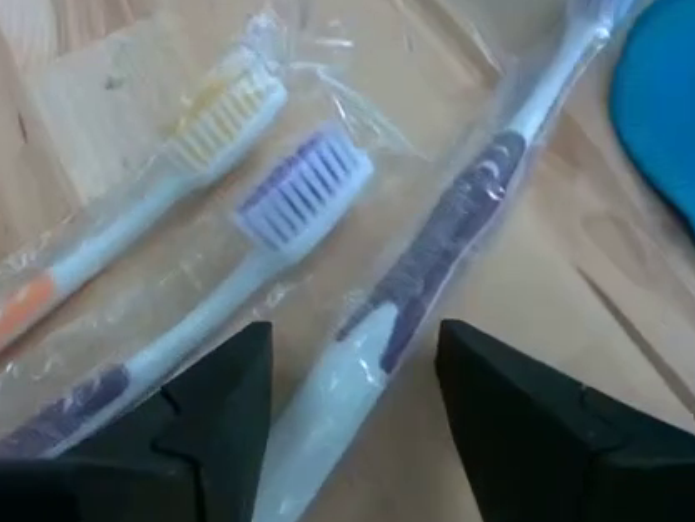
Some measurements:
3D distance between the point at (109, 429) and the point at (289, 486):
4.8 centimeters
the point at (364, 357) ↔ the point at (107, 192) distance:
7.0 centimeters
est. distance the point at (364, 384) to the point at (234, 164):
5.7 centimeters
lens-to-point at (234, 164) distance:
12.4 centimeters
camera range to the point at (107, 192):
12.4 centimeters
